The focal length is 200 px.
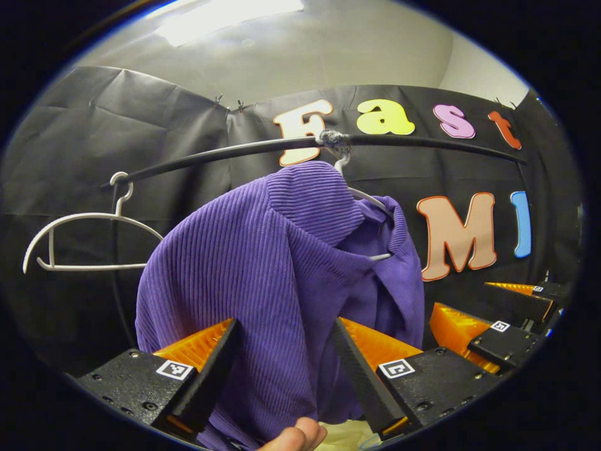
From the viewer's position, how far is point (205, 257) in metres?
0.117

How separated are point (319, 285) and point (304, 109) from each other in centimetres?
83.3

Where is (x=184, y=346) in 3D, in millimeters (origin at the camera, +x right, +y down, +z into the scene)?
(-64, 78, 79)

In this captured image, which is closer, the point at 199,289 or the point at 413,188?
the point at 199,289

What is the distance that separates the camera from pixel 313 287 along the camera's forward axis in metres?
0.150

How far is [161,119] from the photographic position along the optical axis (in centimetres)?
49.2

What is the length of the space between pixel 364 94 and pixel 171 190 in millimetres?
888

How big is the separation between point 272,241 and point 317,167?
8.6 centimetres

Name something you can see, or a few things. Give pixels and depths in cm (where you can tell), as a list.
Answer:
- empty white hanger [74, 238]
- purple ribbed shirt [275, 264]: 12.6 cm

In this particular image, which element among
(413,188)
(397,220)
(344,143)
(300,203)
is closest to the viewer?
(300,203)

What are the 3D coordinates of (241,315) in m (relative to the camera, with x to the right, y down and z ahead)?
(-0.040, 0.070, 0.120)

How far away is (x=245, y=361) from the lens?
0.363 feet

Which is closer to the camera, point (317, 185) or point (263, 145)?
point (317, 185)

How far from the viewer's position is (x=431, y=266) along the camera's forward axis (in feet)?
1.681

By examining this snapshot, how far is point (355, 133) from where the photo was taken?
25.53 inches

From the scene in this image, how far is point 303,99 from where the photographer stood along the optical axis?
0.762 m

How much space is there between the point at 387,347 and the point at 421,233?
54.9cm

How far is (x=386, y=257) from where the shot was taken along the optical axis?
239mm
